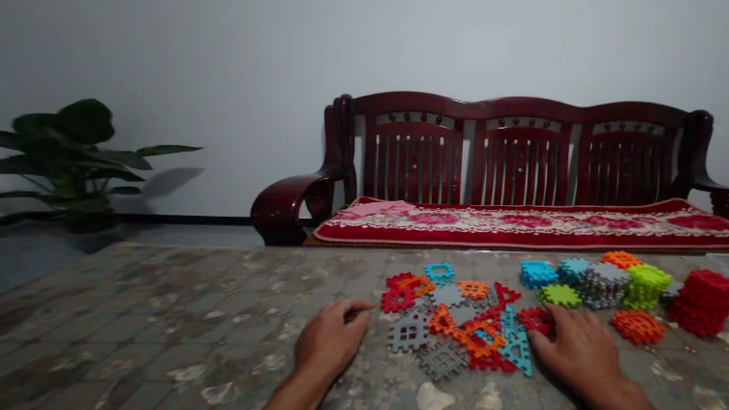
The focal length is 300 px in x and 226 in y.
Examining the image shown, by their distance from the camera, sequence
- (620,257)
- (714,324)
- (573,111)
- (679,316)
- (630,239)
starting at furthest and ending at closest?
(573,111), (630,239), (620,257), (679,316), (714,324)

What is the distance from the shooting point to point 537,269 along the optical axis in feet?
1.60

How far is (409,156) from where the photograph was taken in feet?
4.56

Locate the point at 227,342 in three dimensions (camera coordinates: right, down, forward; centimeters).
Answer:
(-17.0, 24.2, 49.2)

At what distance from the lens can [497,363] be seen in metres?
0.36

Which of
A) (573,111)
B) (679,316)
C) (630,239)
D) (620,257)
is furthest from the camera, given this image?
(573,111)

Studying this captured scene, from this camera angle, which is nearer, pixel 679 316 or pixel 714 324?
pixel 714 324

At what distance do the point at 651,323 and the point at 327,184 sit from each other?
1192 millimetres

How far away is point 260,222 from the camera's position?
103.2cm

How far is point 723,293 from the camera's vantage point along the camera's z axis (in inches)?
11.74

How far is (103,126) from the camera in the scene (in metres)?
1.67

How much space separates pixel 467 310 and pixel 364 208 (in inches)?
36.06

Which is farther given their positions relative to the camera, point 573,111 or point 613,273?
point 573,111

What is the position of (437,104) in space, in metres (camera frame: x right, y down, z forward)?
(0.314, -0.592, 1.304)

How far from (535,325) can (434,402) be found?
0.601 ft

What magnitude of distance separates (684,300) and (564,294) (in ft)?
0.59

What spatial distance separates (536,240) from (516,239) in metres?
0.06

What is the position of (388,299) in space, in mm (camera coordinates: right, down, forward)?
(40, 202, 511)

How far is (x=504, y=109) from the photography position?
1251 millimetres

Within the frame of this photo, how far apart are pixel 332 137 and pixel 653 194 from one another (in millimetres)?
1551

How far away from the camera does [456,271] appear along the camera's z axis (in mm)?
569

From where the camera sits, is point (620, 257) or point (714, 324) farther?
point (620, 257)

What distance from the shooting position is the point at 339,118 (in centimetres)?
137.4
